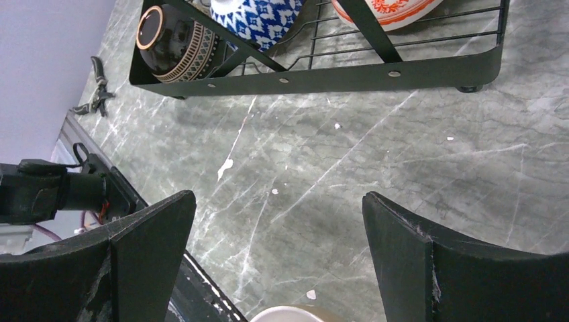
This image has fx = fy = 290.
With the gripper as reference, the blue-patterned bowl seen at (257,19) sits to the left.
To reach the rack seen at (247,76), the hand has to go left.
